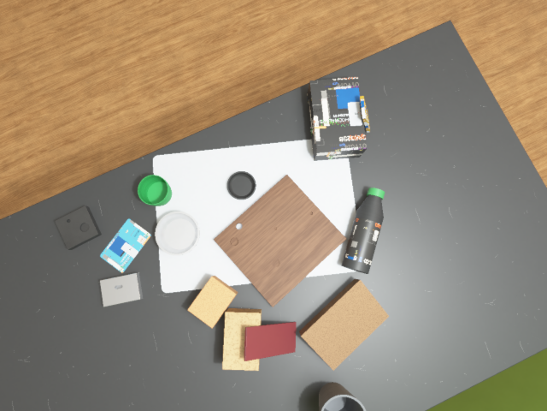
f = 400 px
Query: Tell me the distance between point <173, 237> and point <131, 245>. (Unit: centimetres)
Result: 8.2 cm
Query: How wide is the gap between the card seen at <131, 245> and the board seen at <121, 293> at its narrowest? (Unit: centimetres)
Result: 0.7 cm
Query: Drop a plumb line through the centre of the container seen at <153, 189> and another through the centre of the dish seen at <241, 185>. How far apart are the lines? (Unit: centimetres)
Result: 15.5 cm
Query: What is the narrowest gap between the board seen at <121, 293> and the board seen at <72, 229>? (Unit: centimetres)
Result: 7.7 cm
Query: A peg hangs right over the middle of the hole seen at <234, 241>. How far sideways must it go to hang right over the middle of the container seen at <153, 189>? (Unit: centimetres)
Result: 16.9 cm
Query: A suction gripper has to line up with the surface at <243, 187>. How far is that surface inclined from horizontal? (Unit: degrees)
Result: 0°
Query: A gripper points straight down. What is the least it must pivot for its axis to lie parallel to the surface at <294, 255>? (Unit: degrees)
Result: 90°
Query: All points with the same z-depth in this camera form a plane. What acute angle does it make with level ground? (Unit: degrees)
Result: 8°
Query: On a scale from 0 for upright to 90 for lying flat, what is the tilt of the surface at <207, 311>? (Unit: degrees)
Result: 90°
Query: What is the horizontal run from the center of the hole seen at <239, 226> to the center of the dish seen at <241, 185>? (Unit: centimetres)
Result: 7.7 cm
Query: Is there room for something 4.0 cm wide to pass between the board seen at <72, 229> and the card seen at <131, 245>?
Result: no
